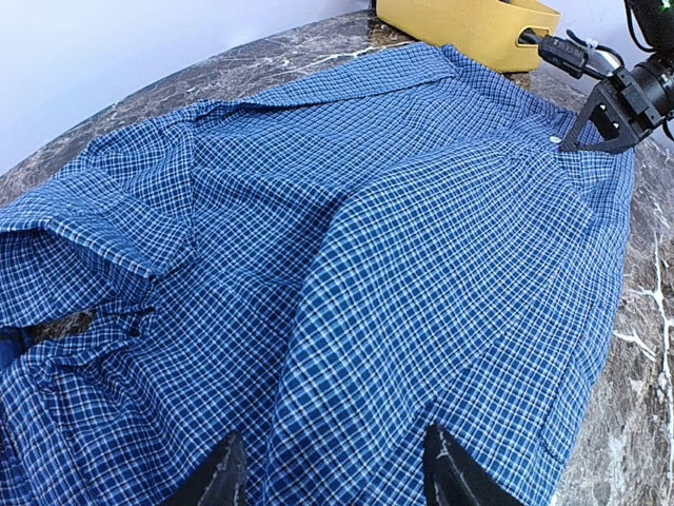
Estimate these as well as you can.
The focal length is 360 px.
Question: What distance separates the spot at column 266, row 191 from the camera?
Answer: 241 mm.

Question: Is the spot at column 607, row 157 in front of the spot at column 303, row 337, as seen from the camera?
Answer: No.

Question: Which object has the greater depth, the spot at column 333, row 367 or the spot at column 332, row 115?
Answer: The spot at column 332, row 115.

